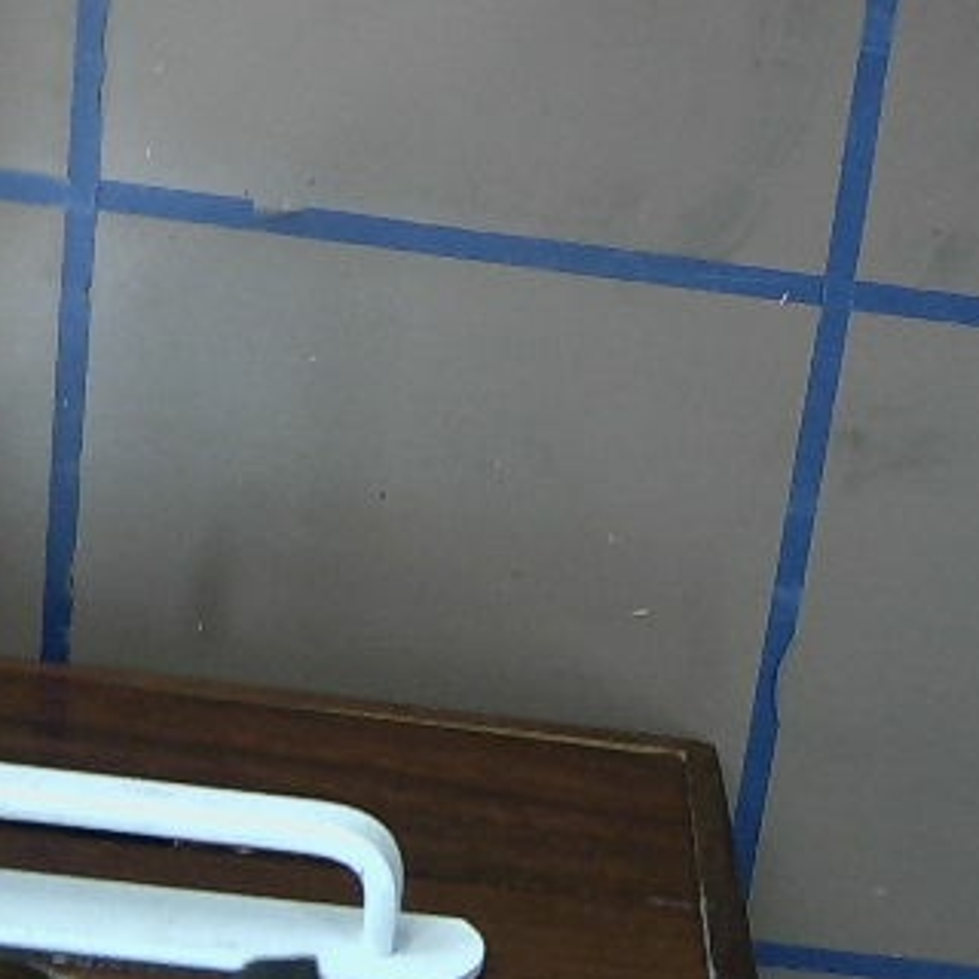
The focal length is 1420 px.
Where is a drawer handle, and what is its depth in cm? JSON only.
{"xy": [371, 946], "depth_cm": 32.4}
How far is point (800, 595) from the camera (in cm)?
47.8
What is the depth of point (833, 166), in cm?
44.8
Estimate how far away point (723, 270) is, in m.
0.455
